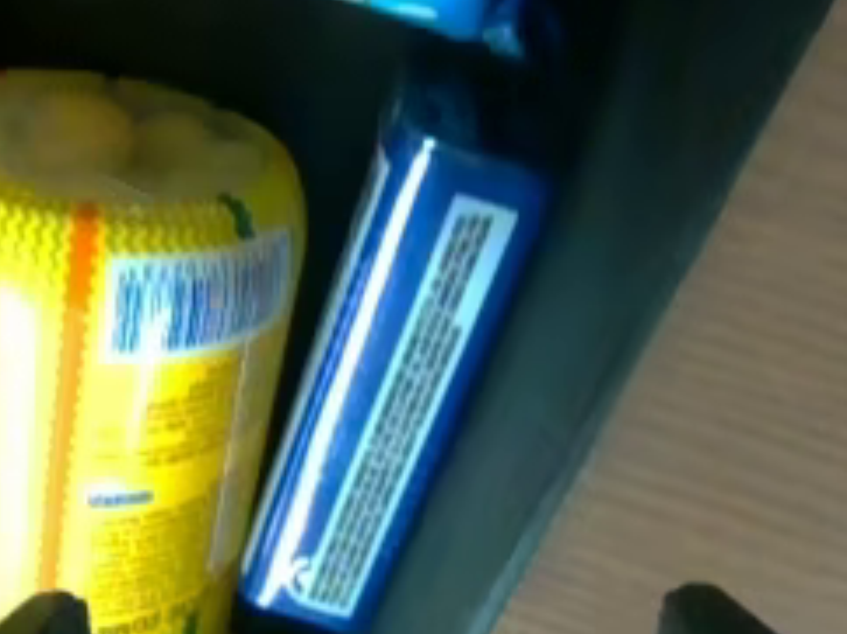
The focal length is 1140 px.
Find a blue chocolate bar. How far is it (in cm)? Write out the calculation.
Position in the image: (446, 229)
Edges: (320, 335), (469, 384)
Span in the image = √((469 − 320)² + (384 − 335)²) = 157 px
Real span ≈ 2.0 cm
Distance from the camera = focal length × real span / span in the image = 1140 × 2.0 / 157 = 14.5 cm
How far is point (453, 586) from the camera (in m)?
0.129
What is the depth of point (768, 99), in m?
0.091
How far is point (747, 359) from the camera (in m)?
0.190
